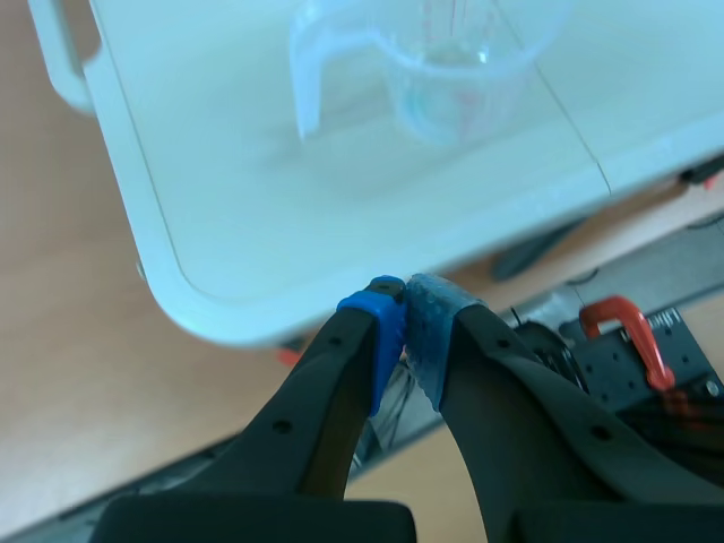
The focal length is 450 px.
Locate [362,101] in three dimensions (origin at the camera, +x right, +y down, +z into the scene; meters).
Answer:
(-0.002, -0.116, 0.289)

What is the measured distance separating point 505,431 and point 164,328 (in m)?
0.458

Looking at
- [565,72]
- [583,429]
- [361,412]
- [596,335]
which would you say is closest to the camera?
[583,429]

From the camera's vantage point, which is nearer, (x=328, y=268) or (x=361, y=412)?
(x=361, y=412)

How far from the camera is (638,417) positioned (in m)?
0.427

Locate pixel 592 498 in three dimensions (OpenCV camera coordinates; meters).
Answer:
(0.031, 0.030, 0.061)

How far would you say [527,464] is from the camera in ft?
0.247

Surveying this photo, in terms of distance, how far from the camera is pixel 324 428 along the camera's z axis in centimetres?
7.0

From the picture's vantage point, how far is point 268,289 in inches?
9.89

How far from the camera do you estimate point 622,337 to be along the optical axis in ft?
1.453

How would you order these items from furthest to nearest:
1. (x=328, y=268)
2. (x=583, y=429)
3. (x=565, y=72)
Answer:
(x=565, y=72)
(x=328, y=268)
(x=583, y=429)

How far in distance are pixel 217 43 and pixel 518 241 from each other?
239 millimetres

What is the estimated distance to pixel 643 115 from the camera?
28.3cm

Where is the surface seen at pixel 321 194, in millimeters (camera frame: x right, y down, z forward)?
(-27, -52, 272)

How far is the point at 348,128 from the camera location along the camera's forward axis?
0.285 metres

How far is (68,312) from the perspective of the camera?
479 millimetres

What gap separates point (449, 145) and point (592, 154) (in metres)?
0.090

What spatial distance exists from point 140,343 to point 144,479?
13.6cm

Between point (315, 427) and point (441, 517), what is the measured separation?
0.397 metres

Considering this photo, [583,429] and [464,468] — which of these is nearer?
[583,429]

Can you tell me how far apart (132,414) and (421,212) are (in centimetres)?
37.3

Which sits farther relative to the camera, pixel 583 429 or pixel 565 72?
pixel 565 72

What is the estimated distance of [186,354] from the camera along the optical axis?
0.465 meters
